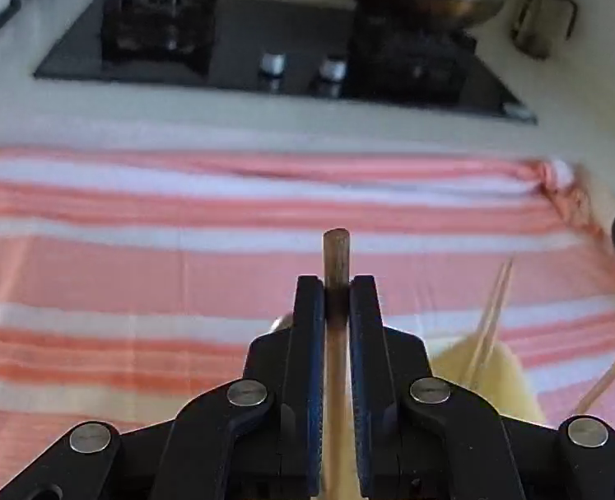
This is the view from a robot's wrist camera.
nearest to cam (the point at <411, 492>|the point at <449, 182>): The point at <411, 492>
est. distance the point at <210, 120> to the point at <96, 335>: 29.1 centimeters
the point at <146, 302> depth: 43.9 centimeters
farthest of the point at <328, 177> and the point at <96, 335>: The point at <328, 177>
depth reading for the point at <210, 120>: 57.5 centimeters
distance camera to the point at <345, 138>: 59.9 centimeters
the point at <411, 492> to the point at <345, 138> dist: 55.7 centimeters
